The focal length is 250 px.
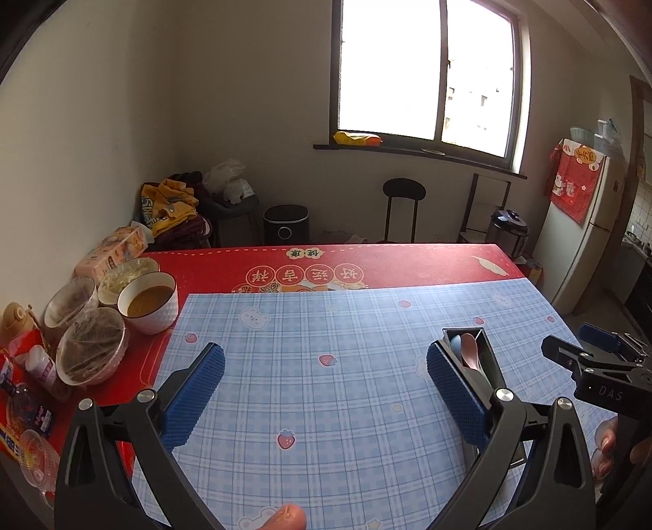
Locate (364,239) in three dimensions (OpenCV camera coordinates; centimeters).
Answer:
(25.0, -19.3, 151.2)

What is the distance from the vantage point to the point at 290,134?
1155 millimetres

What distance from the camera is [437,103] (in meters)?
1.197

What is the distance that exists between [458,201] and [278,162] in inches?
45.06

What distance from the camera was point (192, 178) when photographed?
3.377 feet

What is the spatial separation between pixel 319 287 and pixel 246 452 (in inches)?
15.30

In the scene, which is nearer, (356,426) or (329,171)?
(356,426)

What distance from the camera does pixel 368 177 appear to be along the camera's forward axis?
131.4 centimetres

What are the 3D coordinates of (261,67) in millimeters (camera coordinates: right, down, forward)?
(-321, -1039, 933)

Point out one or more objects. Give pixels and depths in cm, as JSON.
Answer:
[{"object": "red tablecloth", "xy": [408, 261], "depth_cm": 67.5}, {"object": "tray", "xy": [485, 347], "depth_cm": 38.6}]

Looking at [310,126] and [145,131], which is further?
[310,126]

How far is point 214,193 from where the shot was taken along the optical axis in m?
1.062

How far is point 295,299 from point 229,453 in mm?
346

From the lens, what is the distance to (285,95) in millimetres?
1041

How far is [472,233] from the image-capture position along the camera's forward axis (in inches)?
61.08

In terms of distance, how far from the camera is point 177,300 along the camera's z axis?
0.469 m

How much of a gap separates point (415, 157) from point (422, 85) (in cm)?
50.3

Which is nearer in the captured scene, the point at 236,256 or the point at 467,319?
the point at 467,319
